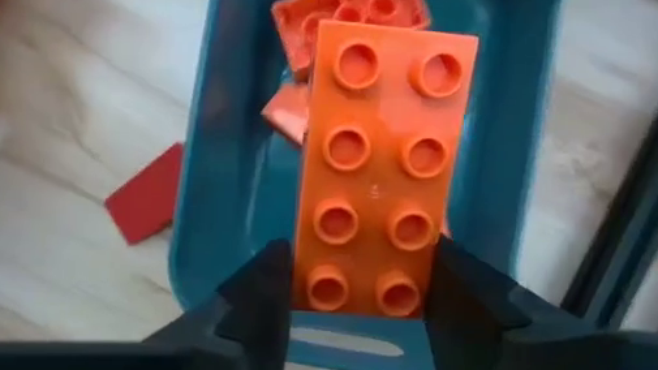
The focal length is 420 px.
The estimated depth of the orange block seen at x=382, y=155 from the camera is 88 millimetres.
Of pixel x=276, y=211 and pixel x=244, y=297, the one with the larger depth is pixel x=276, y=211.
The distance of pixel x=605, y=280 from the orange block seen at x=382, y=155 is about 196 millimetres.
